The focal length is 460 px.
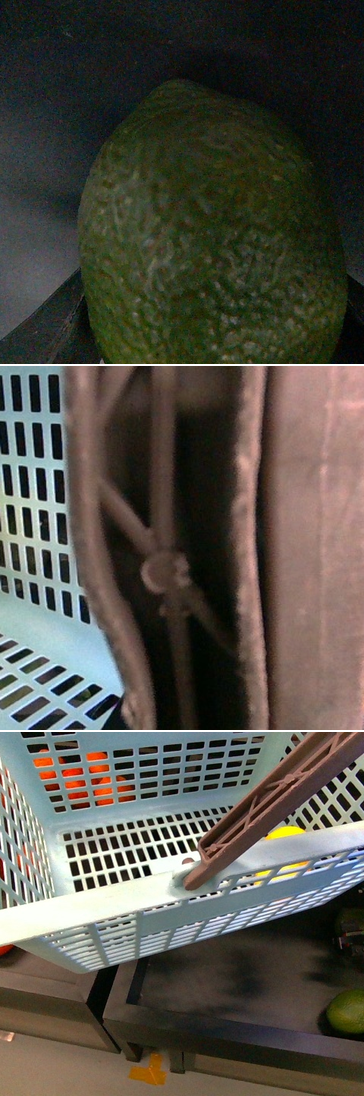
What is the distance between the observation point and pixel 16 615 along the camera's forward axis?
32.4cm

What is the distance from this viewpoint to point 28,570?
0.313m

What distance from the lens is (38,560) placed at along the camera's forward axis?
1.003 feet

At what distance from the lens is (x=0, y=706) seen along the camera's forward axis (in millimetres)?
256

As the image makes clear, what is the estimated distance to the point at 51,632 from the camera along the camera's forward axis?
312 millimetres

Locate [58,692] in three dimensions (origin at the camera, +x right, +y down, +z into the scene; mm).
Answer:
(-75, 87, 271)

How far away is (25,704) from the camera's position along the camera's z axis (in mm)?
260

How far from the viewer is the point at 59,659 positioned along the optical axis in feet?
0.970

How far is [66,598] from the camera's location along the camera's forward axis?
0.305 meters

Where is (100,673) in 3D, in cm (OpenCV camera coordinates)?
(-5.2, 7.9, 28.6)

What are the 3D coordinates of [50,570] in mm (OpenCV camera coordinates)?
(-88, 15, 304)

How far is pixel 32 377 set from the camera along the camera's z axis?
269 millimetres
